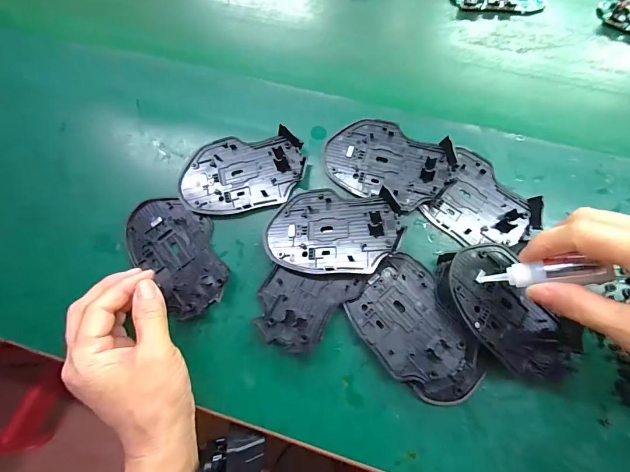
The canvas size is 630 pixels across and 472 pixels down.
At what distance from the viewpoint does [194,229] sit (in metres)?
0.31

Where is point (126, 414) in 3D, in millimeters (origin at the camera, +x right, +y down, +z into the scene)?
(-119, 114, 237)

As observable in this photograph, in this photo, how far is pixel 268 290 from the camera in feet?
0.96

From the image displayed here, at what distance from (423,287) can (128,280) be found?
22.7cm

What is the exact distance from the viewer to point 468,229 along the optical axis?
0.28 m

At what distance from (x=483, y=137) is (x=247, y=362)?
0.28m

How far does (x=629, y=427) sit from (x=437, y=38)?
1.232 ft

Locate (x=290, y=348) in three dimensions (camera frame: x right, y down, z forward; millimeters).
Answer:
(-18, 87, 274)

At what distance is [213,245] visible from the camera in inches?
12.22

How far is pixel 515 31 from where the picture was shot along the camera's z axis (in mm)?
331

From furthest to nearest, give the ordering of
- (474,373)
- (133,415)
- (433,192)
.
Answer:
(433,192) > (474,373) > (133,415)

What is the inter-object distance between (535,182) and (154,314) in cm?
32.8

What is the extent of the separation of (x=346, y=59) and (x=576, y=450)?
15.65 inches

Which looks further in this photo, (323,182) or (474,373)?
(323,182)

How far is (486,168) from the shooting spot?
29.1cm

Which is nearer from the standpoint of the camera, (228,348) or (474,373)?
(474,373)

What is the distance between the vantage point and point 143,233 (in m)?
0.32

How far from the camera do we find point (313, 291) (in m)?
0.29

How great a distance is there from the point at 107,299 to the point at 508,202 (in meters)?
0.32

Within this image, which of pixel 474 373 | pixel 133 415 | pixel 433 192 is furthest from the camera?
pixel 433 192

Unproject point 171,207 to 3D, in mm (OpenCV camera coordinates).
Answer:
(-127, -26, 319)

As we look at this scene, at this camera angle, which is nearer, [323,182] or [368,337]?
[368,337]

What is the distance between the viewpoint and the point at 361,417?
26.8cm
